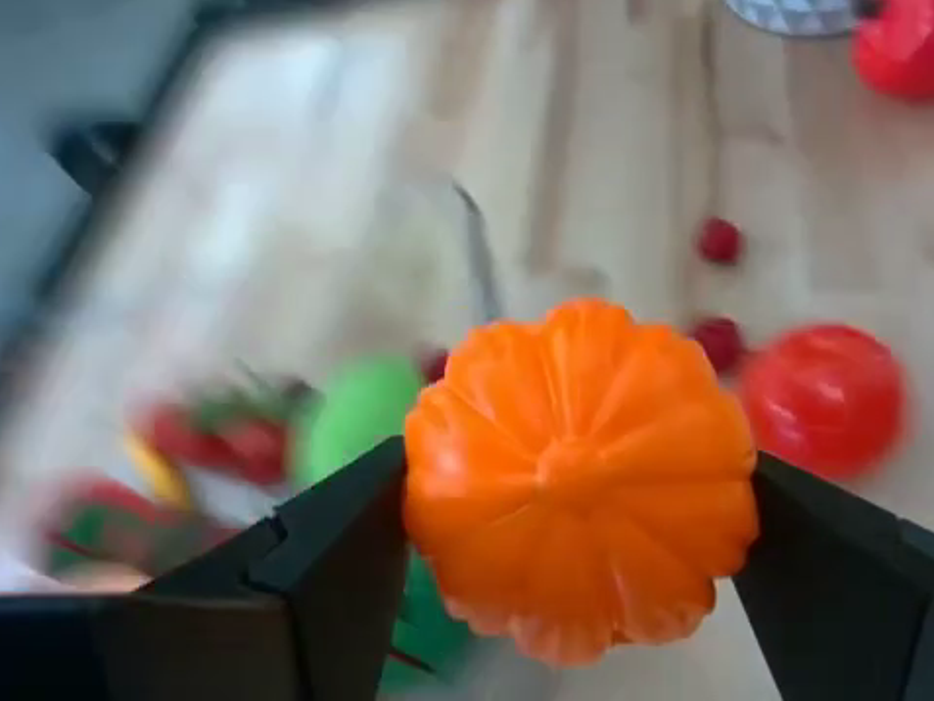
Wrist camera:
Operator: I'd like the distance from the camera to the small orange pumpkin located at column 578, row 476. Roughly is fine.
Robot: Estimated at 8 cm.
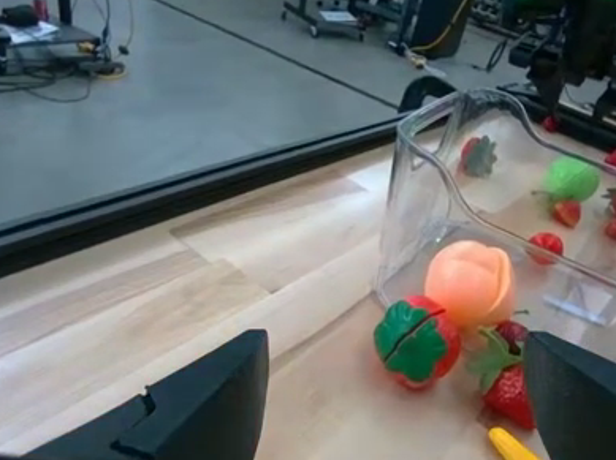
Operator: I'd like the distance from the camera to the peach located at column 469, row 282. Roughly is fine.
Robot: Estimated at 28 cm.
